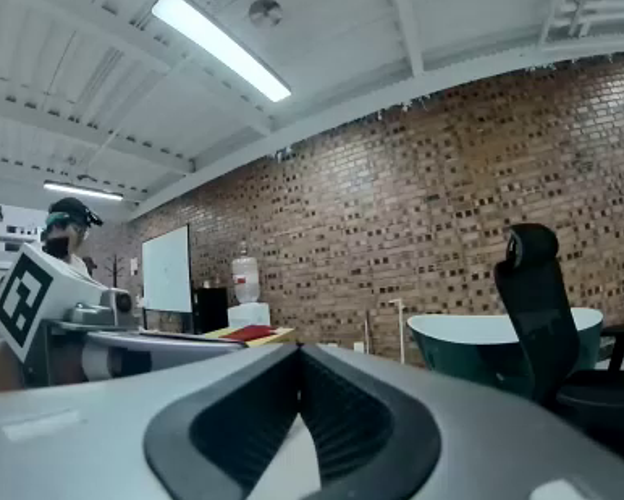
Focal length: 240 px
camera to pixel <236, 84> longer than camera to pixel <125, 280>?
no
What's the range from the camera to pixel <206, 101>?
I'd estimate 2.06 m.
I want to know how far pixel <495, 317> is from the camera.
It's roughly 1.47 m from the lens.
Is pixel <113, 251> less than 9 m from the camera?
yes
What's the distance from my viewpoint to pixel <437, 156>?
It's 1.77 m away.
